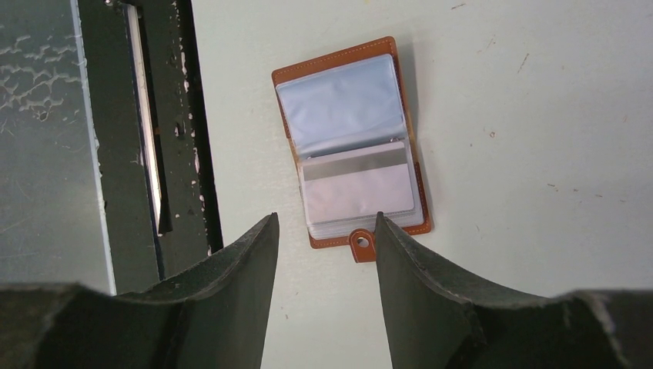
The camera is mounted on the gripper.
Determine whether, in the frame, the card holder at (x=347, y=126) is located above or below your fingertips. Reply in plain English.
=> The card holder at (x=347, y=126) appears above the fingertips in the frame.
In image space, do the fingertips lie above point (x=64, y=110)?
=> No.
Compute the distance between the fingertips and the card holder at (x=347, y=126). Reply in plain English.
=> Estimated at 5.3 inches.
